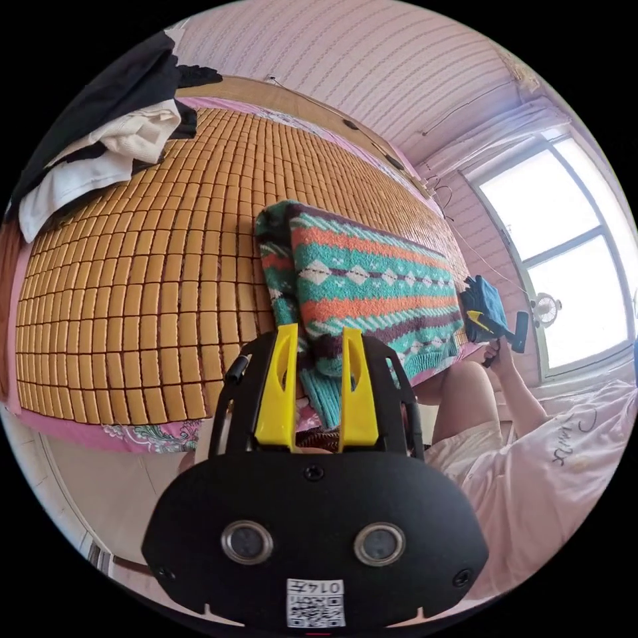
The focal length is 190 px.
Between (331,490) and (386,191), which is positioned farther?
(386,191)

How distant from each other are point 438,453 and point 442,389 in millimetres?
272

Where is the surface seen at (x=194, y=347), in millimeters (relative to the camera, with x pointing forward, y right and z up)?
(186, -148, -26)

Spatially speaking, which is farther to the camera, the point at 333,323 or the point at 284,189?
the point at 284,189

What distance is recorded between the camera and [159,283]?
176 millimetres

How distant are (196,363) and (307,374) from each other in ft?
0.443

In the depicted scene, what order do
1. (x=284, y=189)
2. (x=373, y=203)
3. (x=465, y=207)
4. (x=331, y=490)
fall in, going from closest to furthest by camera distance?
(x=331, y=490), (x=284, y=189), (x=373, y=203), (x=465, y=207)

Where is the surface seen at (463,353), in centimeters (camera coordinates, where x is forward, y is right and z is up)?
(64.9, 59.9, -12.0)

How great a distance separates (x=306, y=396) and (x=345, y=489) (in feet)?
0.682

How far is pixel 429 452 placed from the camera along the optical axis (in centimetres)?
34.9

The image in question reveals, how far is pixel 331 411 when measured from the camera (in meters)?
0.231

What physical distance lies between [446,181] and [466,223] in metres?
0.588

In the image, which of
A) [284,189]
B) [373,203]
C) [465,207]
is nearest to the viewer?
[284,189]

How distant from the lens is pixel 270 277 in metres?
0.238

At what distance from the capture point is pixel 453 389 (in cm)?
49.9

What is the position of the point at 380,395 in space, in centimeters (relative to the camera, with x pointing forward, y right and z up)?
(7.6, 2.6, -3.1)

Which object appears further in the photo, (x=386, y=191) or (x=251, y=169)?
(x=386, y=191)

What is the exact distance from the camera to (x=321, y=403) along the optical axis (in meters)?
0.229

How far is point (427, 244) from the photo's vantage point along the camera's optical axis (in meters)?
0.706

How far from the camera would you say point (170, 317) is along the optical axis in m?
0.178

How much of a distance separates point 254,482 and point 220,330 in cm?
20.1

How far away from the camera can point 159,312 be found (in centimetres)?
17.2

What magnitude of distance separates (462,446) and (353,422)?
475mm
